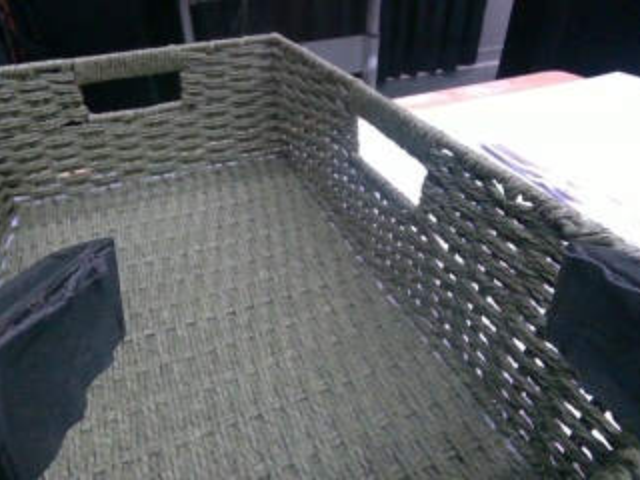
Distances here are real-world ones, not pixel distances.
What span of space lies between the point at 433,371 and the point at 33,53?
1879 mm

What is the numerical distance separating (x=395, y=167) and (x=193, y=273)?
0.748ft

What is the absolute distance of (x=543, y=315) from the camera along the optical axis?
17.1 cm

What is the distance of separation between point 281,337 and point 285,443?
0.064 m

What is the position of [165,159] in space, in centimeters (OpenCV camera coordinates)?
(-14.3, -7.5, 39.2)

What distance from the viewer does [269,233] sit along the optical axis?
33.4 cm

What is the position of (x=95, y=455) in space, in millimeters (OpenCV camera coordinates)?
(-105, 101, 195)

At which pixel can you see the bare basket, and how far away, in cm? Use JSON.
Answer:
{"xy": [201, 301], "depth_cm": 27.6}

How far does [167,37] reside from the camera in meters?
1.565

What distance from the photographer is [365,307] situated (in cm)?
27.3

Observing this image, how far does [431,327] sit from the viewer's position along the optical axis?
24.9 cm

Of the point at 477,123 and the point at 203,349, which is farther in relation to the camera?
the point at 477,123

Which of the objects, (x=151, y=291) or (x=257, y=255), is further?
(x=257, y=255)

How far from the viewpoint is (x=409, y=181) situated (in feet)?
1.336

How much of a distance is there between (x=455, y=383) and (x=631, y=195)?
25.4 centimetres

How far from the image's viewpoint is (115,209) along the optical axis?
0.361m

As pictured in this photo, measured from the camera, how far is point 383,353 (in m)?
0.245

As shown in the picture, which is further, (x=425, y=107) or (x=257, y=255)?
(x=425, y=107)
